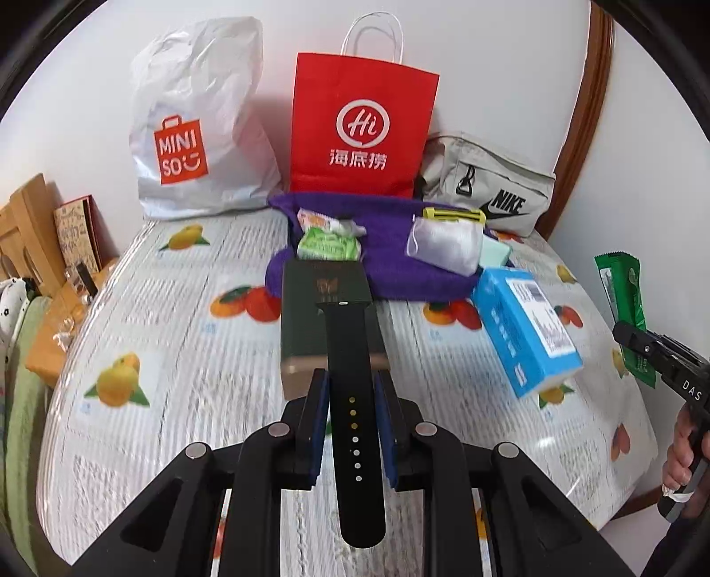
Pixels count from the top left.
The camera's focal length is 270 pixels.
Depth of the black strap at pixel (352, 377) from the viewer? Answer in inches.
4.9 in
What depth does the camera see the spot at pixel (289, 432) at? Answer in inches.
3.0 in
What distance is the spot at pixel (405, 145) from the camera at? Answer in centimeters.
39.6 cm
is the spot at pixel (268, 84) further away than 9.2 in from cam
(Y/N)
Y
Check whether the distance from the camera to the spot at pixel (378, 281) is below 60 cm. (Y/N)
Y
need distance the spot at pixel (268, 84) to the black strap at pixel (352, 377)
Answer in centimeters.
54.0 cm
